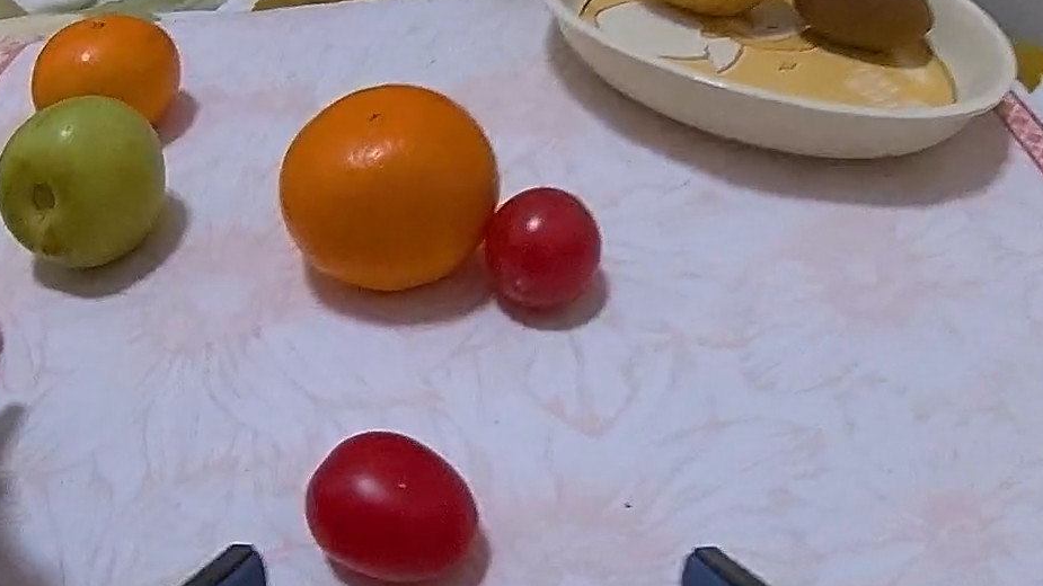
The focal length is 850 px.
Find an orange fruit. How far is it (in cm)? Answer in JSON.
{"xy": [390, 184], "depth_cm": 20.6}
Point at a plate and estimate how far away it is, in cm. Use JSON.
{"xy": [684, 81], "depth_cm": 24.9}
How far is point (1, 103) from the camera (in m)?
0.331
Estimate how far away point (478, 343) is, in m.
0.222
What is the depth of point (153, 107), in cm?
28.7
